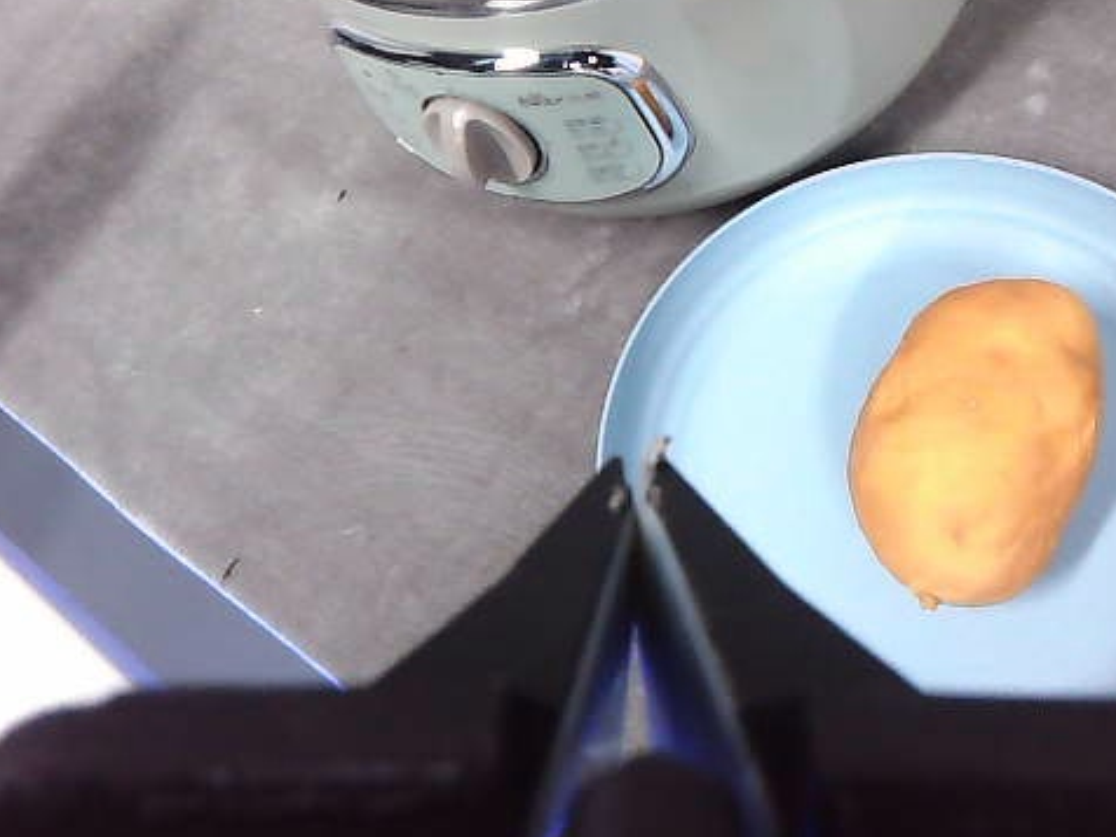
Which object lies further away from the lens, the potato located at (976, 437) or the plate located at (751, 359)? The plate
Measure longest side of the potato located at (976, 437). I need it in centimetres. 9.2 cm
